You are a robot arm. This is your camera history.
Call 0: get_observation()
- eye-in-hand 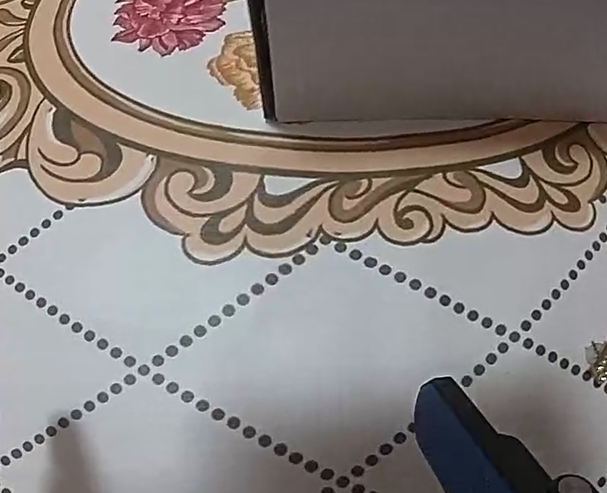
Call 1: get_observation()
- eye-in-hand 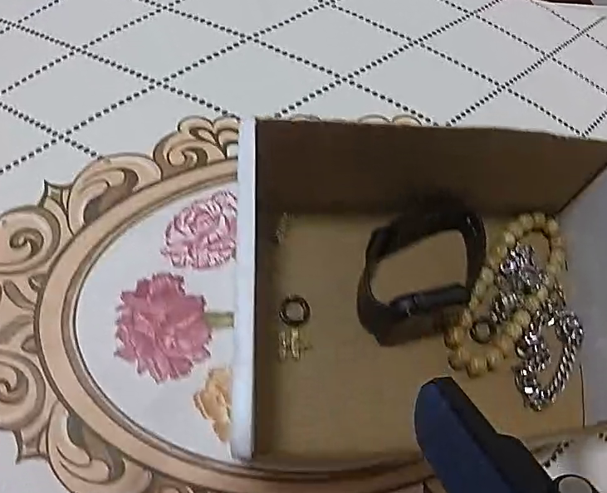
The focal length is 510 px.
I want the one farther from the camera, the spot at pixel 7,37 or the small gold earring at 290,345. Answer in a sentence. The spot at pixel 7,37 is deeper.
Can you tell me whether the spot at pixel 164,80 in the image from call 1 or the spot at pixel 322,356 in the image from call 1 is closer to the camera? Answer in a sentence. The spot at pixel 322,356 in the image from call 1 is closer to the camera.
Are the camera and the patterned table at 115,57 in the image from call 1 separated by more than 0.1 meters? yes
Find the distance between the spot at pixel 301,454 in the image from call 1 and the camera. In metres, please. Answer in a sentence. I'd say 0.204 meters.
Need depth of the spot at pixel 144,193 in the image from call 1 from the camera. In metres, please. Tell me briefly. 0.243 meters.
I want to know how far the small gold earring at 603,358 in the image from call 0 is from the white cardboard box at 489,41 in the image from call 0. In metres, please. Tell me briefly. Somewhere around 0.099 meters.
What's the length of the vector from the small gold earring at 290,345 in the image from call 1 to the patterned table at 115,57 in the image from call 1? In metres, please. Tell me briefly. Just about 0.197 meters.
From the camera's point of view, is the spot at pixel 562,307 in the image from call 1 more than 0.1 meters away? yes
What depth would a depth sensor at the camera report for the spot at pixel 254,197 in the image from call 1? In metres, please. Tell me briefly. 0.168 meters or so.
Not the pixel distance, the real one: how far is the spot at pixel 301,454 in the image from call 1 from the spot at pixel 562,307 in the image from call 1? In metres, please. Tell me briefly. Estimated: 0.150 meters.
